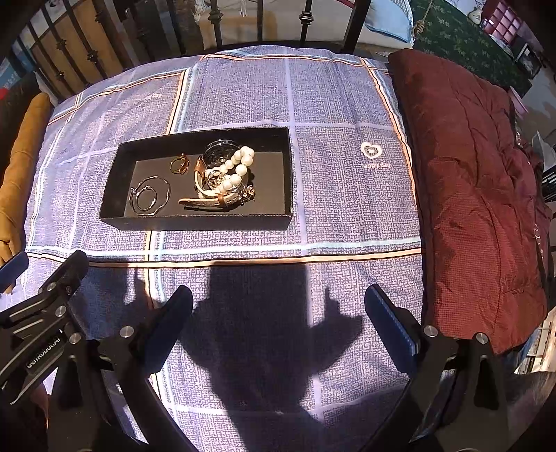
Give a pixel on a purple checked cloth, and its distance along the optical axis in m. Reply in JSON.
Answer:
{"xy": [330, 195], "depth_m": 0.221}

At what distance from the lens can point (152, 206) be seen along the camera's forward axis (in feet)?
0.69

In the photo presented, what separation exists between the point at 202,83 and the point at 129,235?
237 mm

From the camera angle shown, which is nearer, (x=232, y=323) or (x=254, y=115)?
(x=232, y=323)

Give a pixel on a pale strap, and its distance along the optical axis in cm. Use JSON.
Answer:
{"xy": [212, 202], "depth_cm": 18.7}

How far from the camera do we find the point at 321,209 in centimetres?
21.5

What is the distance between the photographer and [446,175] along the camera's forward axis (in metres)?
0.17

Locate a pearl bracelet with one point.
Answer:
(236, 167)

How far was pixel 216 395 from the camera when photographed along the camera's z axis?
152 mm

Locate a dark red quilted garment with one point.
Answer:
[480, 195]

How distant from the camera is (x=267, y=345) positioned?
6.83 inches

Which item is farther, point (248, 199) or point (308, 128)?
point (308, 128)

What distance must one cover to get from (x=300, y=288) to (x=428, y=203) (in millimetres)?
168

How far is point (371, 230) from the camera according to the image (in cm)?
20.8

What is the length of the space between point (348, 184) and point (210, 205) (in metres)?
0.15

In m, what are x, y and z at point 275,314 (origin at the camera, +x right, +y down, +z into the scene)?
(-0.001, 0.082, 0.182)

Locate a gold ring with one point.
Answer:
[180,163]

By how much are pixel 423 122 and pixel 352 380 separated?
308mm

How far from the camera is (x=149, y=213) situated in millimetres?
208

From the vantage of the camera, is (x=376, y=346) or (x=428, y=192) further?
(x=428, y=192)

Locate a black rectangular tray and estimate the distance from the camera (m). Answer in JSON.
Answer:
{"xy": [195, 223], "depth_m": 0.181}

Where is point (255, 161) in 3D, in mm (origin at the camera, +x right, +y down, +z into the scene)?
(-23, -70, 229)

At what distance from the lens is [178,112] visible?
9.66 inches
